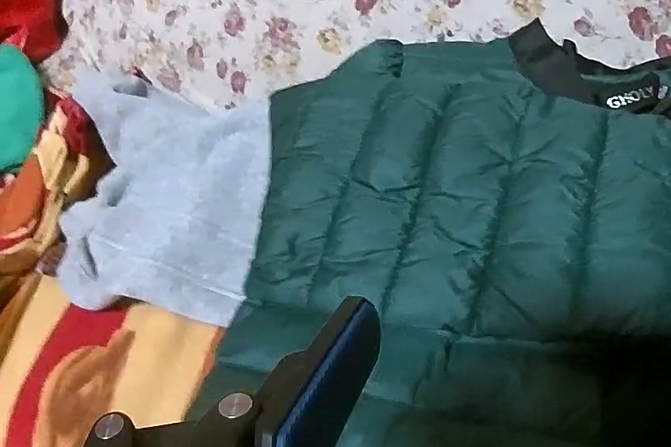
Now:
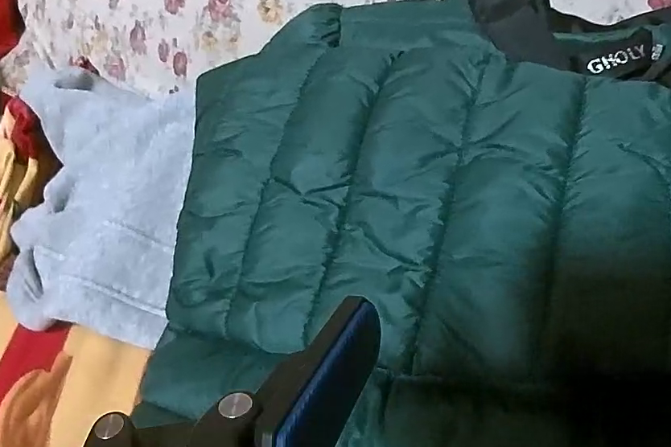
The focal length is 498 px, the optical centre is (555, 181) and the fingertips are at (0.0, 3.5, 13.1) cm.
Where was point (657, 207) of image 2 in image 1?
[665, 209]
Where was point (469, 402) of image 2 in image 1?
[520, 355]
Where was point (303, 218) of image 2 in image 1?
[381, 211]
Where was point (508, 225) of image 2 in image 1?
[552, 218]
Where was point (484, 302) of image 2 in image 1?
[535, 275]
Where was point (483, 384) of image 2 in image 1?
[532, 341]
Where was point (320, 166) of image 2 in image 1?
[396, 170]
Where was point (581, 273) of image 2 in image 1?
[608, 256]
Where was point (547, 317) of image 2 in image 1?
[582, 288]
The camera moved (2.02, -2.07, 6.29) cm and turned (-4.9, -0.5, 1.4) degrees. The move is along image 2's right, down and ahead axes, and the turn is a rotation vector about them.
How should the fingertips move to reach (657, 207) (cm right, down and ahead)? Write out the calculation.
In image 1: (665, 209)
Lens distortion: small
Corrected for the turn = (665, 209) rotated by (4.9, 0.5, -1.4) degrees = (670, 164)
Parallax in y = 164 − 207 = -43 px
Pixels from centre = 164 − 181 = -17 px
Depth = (focal length × move down − pixels from centre × move ahead) / parallax = (498 × (-2.07) − (-17) × 6.29) / (-43) = (-1030.86 − (-106.93)) / (-43) = -923.93 / (-43) = 21.5 cm
Right of the camera = (x − centre x) × depth / focal length = (657 − 555) × 21.5 / 498 = 4.4 cm
Down from the camera = (y − centre y) × depth / focal length = (207 − 181) × 21.5 / 498 = 1.1 cm
Offset = (right, down, depth) − fingertips = (4.4, 1.1, 21.5) − (0.0, 3.5, 13.1) = (4.4, -2.4, 8.4) cm
Is that point where the fingertips would close? no
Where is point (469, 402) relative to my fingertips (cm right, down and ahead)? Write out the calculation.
In image 1: (520, 355)
Lens distortion: too large to triangulate
Estimated depth ≈ 18.3 cm
Right of the camera ≈ -3.4 cm
Down from the camera ≈ 8.9 cm
Offset = (right, down, depth) − fingertips = (-3.4, 8.9, 18.3) − (0.0, 3.5, 13.1) = (-3.4, 5.4, 5.2) cm
Is that point where the fingertips would close? no
